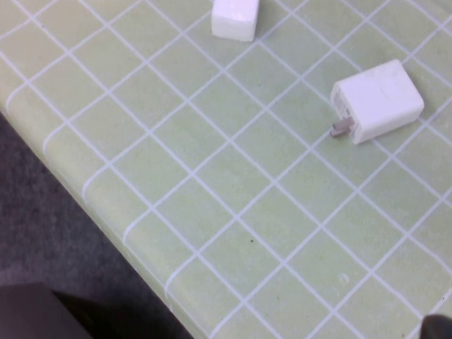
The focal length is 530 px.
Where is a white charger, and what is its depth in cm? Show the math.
Pixel: (376, 101)
Opposite edges: (339, 116), (414, 86)
Span in pixels = √((414 - 339)² + (116 - 86)²) = 81 px
True span ≈ 5.7 cm
Distance from the camera = focal length · true span / span in pixels = 530 · 5.7 / 81 = 37.3 cm
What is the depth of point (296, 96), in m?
0.42
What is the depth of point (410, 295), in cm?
37.0
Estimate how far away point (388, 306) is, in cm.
36.7
